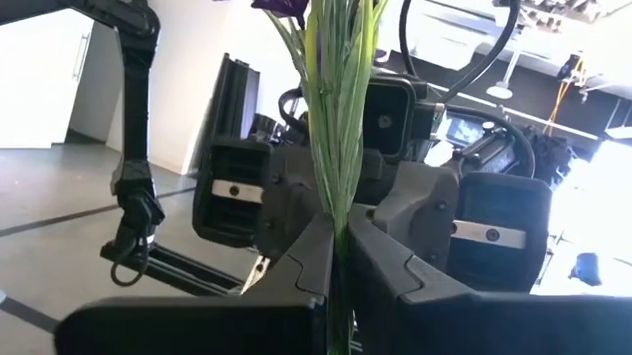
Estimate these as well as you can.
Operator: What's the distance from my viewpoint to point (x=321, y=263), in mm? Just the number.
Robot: 71
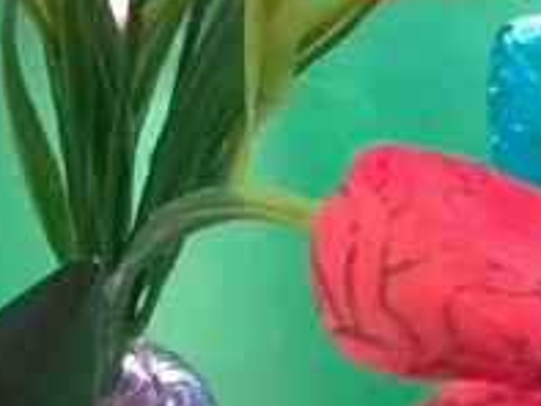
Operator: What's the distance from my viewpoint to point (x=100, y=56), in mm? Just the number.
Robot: 132
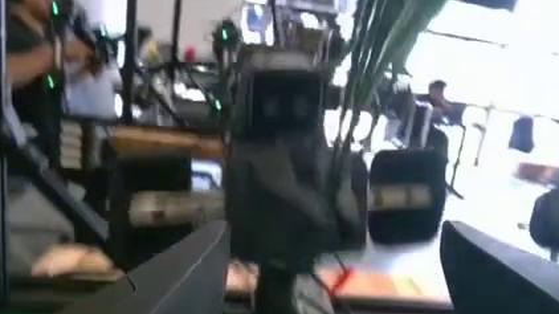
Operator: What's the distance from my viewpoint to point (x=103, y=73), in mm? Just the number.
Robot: 1728
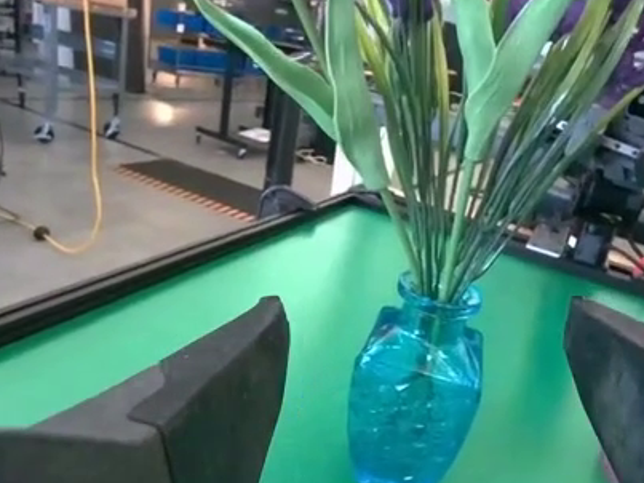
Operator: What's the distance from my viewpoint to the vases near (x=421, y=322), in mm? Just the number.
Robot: 269
